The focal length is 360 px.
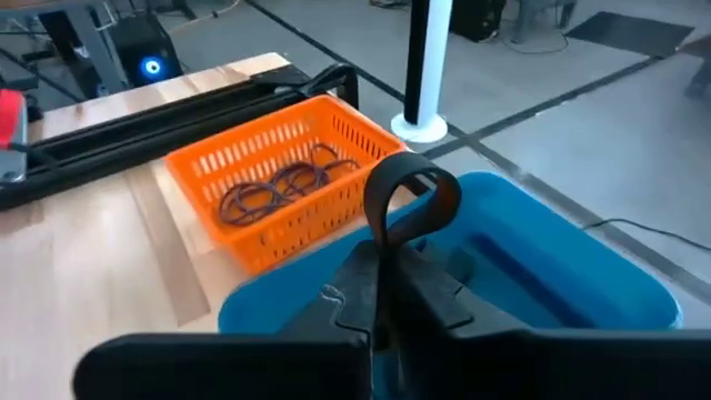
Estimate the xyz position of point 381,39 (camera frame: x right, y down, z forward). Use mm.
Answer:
(226, -1260, 2888)

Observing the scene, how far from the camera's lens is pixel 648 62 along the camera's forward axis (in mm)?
2464

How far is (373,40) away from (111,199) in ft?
9.40

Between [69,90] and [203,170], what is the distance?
2.50m

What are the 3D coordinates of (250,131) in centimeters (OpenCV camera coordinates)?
(-8.7, -5.5, 30.6)

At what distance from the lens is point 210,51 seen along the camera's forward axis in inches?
108.30

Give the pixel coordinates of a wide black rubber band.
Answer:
(413, 196)

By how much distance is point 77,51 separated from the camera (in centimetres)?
219.6

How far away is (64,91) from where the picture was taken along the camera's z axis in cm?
202.2

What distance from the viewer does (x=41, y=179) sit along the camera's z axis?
320 mm

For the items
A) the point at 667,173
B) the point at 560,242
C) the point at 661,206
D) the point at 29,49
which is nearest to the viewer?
the point at 560,242

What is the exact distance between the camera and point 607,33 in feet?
9.26

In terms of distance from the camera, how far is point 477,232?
257 mm

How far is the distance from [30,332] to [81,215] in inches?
4.31

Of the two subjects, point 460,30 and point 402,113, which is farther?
point 460,30

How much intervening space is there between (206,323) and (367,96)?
2.13 m

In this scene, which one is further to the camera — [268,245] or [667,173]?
[667,173]

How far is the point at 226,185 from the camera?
1.003 ft
